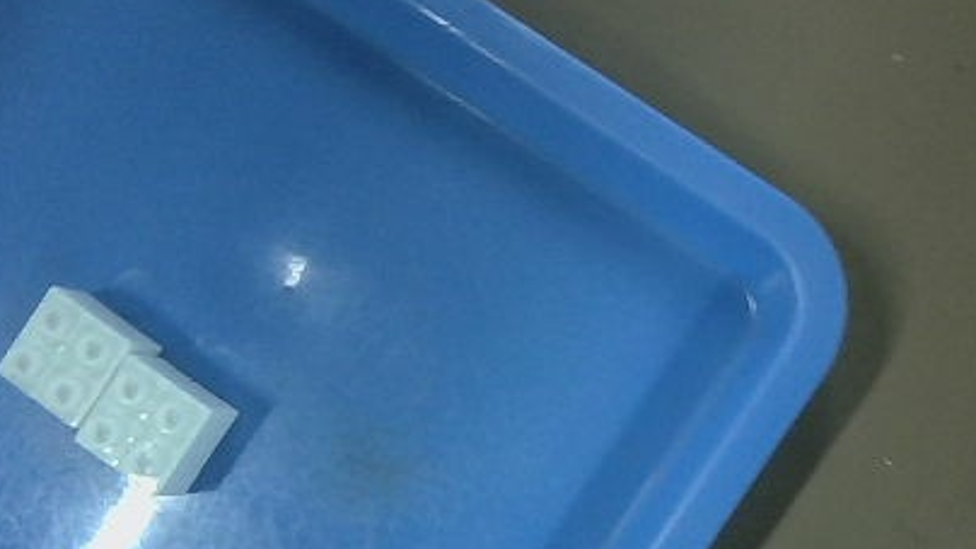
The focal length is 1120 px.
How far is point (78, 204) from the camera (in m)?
0.37
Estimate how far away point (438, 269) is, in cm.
35.5
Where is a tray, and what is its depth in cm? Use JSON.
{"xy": [513, 332], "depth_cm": 35.3}
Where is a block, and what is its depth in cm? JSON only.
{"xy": [73, 342], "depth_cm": 34.5}
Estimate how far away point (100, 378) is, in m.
0.34
